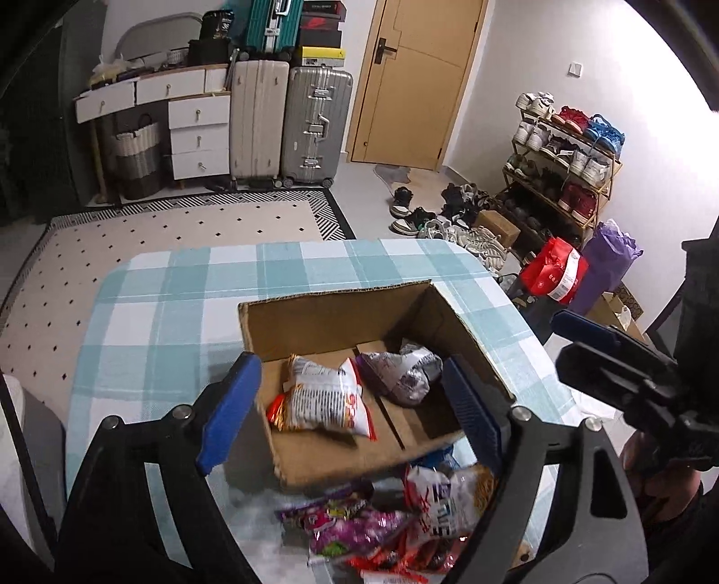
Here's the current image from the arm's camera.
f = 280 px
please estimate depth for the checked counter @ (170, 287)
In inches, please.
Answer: 15.8 in or so.
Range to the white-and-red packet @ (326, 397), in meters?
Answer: 0.261 m from the camera.
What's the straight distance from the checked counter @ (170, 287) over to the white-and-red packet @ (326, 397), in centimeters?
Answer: Approximately 33.6 cm.
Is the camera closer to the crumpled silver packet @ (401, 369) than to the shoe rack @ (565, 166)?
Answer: Yes
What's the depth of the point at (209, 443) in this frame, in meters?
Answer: It's roughly 0.063 m from the lens.
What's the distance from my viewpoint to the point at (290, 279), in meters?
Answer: Around 0.472 m.
